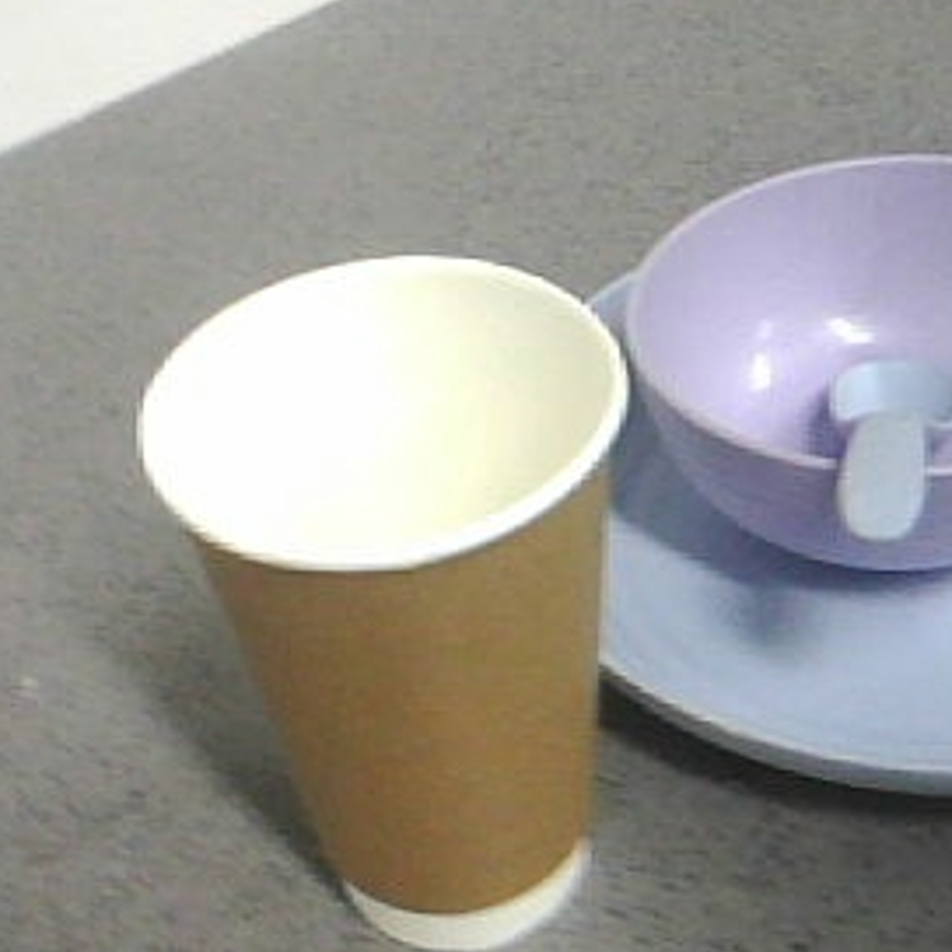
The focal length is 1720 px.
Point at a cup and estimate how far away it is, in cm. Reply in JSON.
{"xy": [379, 435], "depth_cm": 36.2}
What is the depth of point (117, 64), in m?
0.69
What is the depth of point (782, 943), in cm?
37.6
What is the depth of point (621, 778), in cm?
41.6
